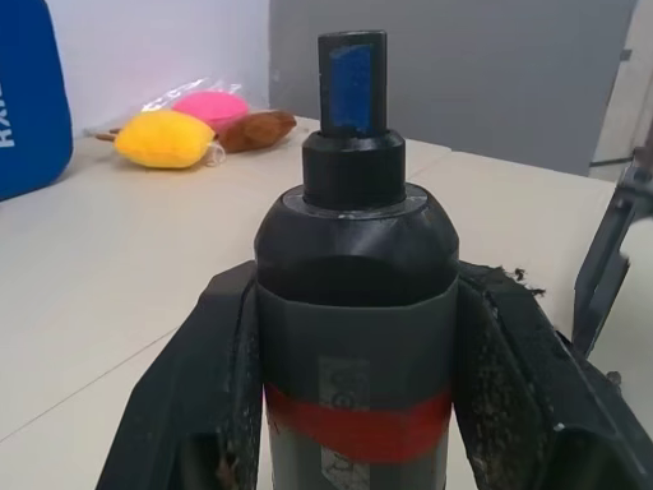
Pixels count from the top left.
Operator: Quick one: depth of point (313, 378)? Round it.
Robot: Roughly 3 in from the viewpoint.
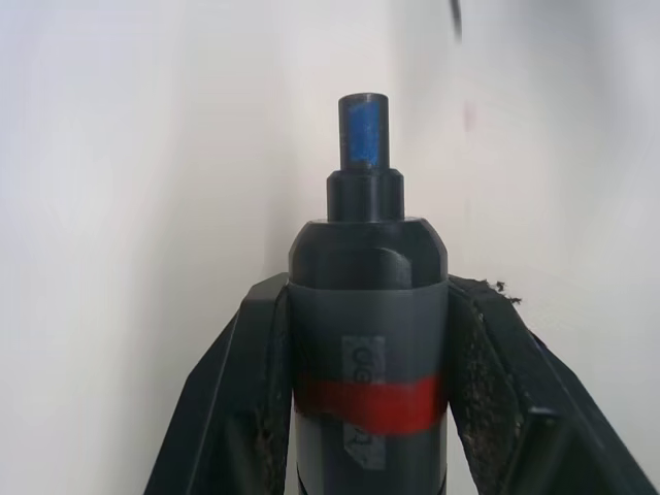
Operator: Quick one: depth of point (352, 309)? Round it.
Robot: Roughly 3 in from the viewpoint.
